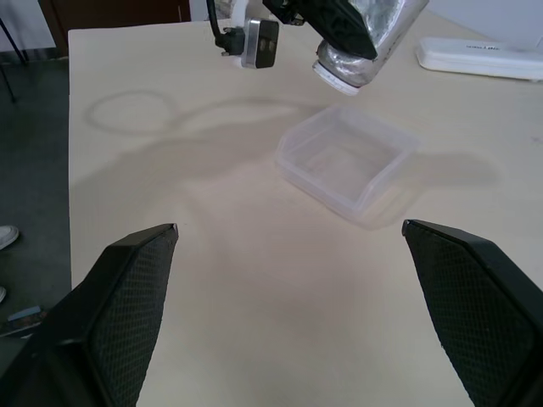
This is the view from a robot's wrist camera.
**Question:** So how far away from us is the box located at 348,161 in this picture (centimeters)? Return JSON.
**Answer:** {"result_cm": 38.0}

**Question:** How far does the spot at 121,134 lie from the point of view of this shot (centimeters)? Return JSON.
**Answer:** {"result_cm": 41.6}

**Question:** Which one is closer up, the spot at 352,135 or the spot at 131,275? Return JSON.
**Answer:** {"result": "spot at 131,275"}

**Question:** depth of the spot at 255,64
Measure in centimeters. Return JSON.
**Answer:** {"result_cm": 29.6}

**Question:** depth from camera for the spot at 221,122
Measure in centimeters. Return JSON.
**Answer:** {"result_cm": 43.6}

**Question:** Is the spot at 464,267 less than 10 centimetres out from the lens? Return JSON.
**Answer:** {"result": true}

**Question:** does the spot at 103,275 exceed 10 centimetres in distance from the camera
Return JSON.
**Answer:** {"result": false}

